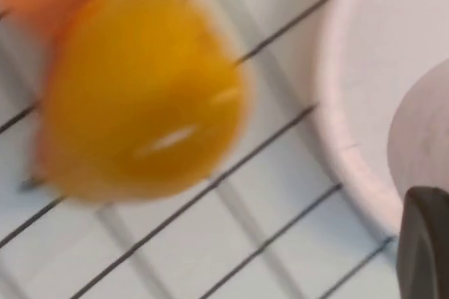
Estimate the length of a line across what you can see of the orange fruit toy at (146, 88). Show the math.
Physical size ≈ 8.2 cm
Endpoints: (41, 102), (243, 77)
Size in pixels = √((243 - 41)² + (102 - 77)²) = 204 px
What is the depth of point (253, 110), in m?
0.32
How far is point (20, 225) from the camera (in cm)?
29.0
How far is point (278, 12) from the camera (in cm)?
32.0
